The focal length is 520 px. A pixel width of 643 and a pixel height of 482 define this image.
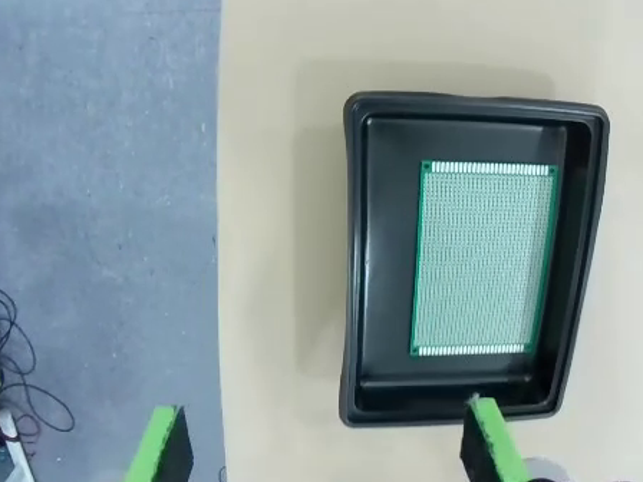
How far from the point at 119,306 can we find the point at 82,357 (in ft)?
0.737

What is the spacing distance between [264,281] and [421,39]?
0.530 feet

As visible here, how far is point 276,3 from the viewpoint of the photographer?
0.821 feet

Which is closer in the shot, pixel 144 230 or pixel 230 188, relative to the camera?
pixel 230 188

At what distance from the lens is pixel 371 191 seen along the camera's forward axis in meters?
0.279

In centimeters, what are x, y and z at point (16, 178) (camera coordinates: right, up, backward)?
(-79.2, 16.7, -118.2)

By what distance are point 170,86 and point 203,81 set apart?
0.079 meters

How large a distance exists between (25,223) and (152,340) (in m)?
0.469

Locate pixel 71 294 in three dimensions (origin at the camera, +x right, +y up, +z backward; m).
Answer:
(-0.672, -0.141, -1.277)

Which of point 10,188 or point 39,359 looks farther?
point 39,359

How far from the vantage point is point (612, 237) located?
288 mm

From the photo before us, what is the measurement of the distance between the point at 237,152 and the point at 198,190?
93.9 centimetres

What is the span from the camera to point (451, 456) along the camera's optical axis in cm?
34.2

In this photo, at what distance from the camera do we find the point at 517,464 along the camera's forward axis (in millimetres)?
108

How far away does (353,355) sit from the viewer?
281 mm

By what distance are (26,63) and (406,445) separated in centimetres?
123.7

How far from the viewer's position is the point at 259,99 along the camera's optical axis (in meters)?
0.267

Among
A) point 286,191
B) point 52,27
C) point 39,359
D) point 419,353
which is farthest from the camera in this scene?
point 39,359

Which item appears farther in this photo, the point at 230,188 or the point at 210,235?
the point at 210,235

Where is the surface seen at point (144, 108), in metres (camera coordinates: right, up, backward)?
(-0.408, 0.308, -1.125)

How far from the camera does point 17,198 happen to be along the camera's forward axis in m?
1.198

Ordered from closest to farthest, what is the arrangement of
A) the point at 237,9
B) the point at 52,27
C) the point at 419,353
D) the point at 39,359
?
the point at 237,9 → the point at 419,353 → the point at 52,27 → the point at 39,359

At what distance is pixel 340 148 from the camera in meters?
0.274
